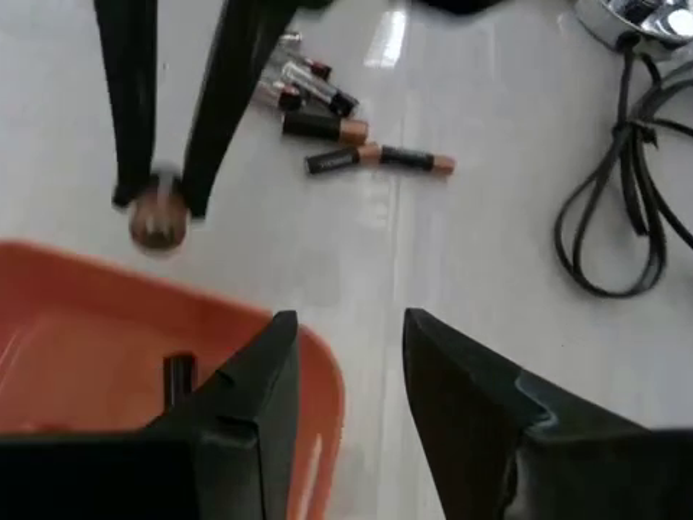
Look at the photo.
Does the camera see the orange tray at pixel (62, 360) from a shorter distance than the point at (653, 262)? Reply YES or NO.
YES

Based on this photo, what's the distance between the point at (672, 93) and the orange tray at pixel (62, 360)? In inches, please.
about 15 inches

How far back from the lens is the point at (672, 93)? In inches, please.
about 13 inches

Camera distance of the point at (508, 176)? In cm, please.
about 29 centimetres

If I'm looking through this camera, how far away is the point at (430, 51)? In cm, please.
about 31 centimetres

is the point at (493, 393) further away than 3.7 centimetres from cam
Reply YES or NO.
YES

